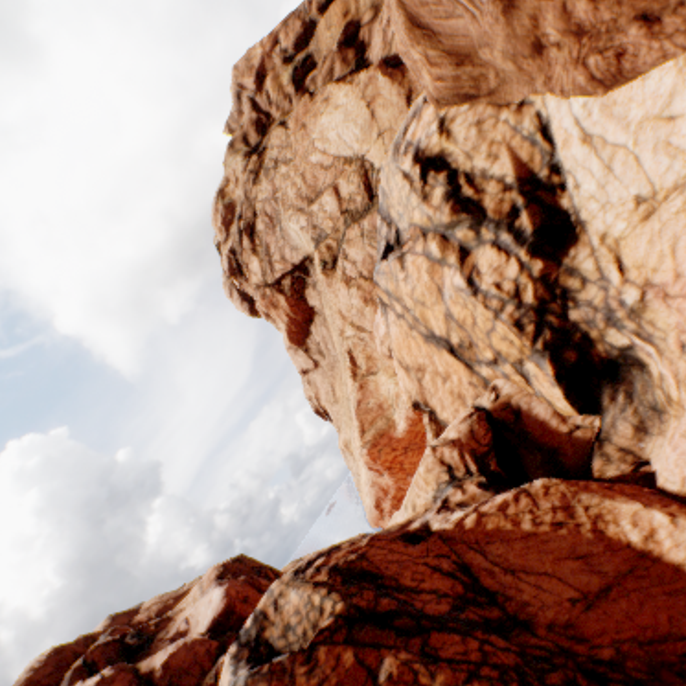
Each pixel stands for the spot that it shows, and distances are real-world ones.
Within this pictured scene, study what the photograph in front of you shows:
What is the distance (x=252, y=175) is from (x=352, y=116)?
30.2 ft

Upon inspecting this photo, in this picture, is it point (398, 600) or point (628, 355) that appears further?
point (628, 355)

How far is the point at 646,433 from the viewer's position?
35.2 ft

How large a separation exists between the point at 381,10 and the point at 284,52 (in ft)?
24.0

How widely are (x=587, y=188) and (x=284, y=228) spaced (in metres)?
22.8

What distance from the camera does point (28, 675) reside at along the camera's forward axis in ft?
166

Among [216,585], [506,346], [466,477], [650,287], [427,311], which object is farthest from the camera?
[216,585]

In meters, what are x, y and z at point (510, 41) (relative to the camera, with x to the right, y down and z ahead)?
(3.27, -5.74, 12.15)

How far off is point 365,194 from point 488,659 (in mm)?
23527

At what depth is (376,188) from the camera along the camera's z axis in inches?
1087

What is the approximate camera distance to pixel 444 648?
7458mm

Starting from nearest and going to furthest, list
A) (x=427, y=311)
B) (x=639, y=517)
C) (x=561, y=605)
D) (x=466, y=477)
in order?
1. (x=561, y=605)
2. (x=639, y=517)
3. (x=466, y=477)
4. (x=427, y=311)

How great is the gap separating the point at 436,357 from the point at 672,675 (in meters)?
10.7

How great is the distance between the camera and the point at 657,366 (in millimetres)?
10559

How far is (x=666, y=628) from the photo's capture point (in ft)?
22.8

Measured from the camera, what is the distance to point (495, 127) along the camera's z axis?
14.0 m

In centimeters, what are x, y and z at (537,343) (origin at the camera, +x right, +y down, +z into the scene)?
(410, 5, 1229)

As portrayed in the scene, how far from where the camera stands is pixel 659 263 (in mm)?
10313

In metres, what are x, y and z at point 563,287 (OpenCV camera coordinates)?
(4.47, -1.05, 11.98)

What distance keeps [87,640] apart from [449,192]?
61259mm

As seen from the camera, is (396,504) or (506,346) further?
(396,504)

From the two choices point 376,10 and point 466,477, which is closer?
point 466,477

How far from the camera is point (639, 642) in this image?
6923 millimetres
